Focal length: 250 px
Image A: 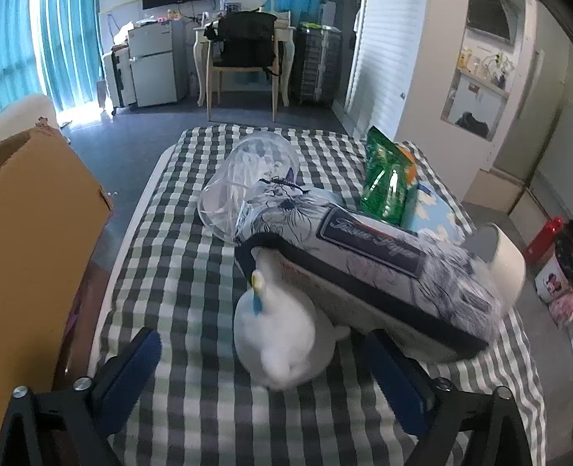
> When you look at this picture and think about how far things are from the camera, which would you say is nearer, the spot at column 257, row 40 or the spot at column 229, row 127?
spot at column 229, row 127
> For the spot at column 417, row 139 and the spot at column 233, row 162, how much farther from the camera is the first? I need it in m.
0.823
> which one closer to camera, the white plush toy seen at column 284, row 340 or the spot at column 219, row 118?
white plush toy seen at column 284, row 340
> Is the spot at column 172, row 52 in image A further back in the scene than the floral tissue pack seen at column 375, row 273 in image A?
Yes
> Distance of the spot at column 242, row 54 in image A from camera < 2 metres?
Yes
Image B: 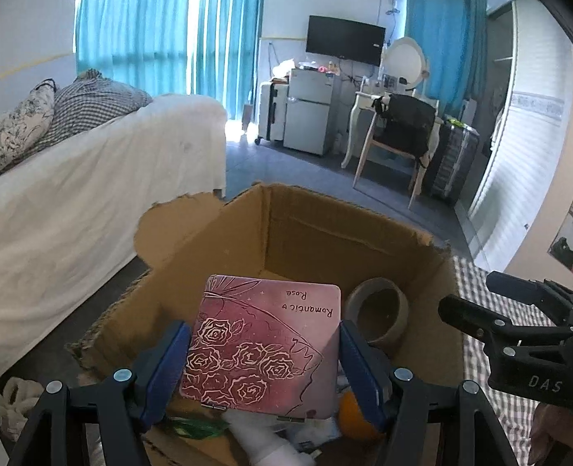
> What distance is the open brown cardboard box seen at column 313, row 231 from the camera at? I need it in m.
0.323
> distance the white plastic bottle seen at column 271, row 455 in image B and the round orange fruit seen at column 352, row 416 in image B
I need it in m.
0.086
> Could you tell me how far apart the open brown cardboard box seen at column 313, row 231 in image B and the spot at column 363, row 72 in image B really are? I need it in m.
2.432
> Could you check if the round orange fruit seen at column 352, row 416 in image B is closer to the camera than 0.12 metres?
No
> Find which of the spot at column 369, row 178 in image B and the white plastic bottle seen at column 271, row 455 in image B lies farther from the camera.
spot at column 369, row 178 in image B
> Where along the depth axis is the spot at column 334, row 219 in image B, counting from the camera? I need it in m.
0.304
